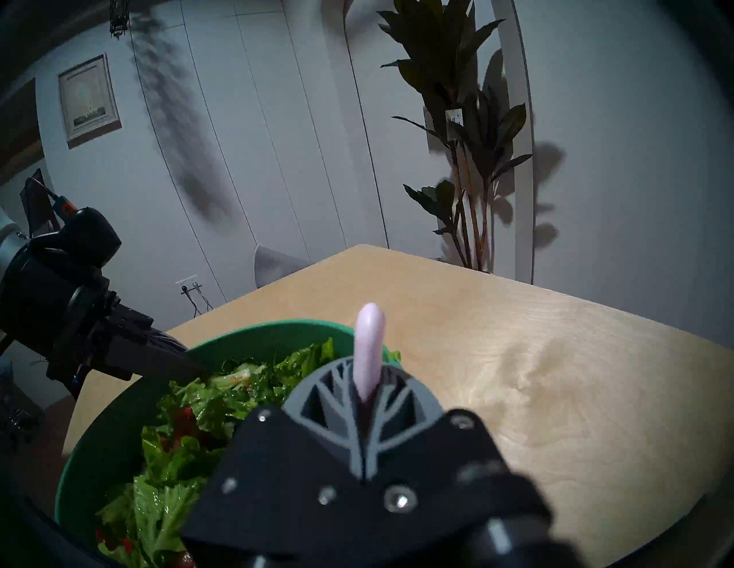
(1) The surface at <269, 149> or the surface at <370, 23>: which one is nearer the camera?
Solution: the surface at <370, 23>
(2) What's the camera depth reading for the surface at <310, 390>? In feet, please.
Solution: 0.3 ft
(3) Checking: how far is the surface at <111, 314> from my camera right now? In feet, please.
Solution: 0.6 ft
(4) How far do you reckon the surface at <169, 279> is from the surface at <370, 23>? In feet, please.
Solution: 7.5 ft
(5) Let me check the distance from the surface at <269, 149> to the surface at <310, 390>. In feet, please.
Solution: 7.9 ft
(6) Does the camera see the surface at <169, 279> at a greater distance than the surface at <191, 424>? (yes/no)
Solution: yes
